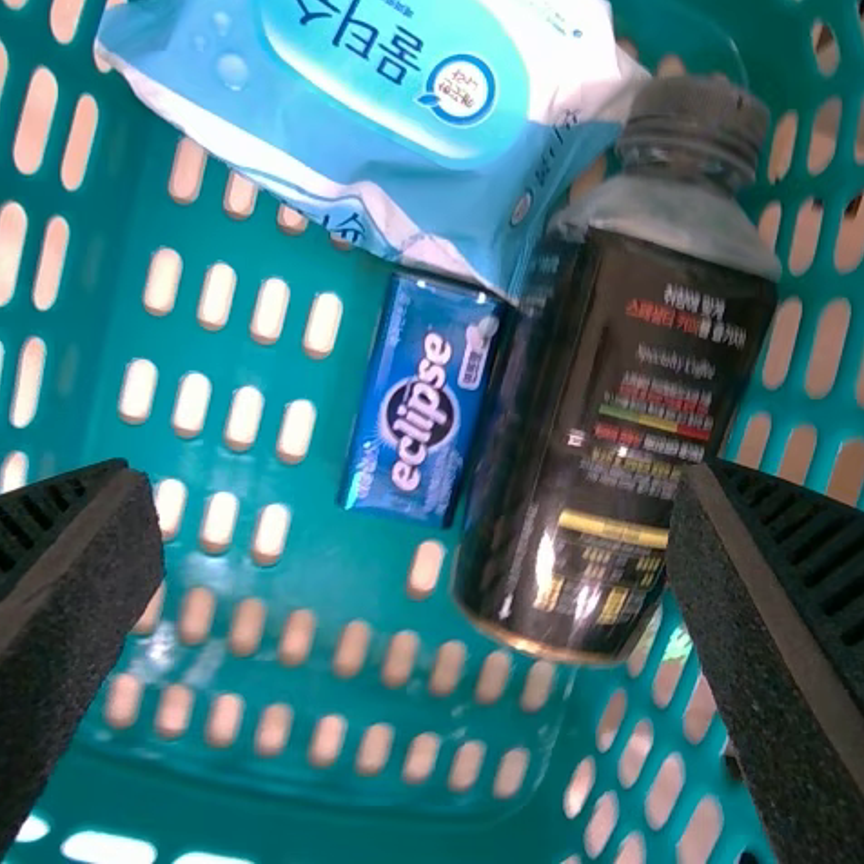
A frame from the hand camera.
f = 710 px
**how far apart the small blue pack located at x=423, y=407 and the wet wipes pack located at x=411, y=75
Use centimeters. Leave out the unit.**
9.4

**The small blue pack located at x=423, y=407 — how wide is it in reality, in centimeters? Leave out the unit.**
3.7

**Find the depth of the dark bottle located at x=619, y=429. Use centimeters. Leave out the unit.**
18.6

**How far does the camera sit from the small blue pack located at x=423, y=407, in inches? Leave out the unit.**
8.7

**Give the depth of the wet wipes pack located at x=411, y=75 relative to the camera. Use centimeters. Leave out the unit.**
19.1

